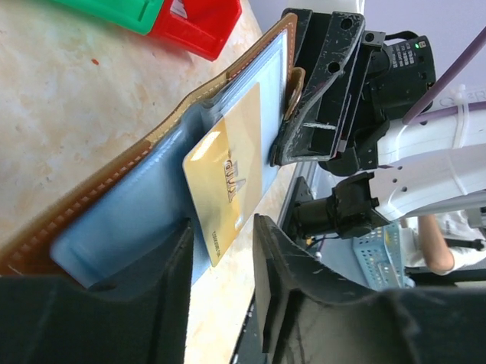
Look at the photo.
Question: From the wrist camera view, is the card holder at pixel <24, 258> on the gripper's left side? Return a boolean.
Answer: true

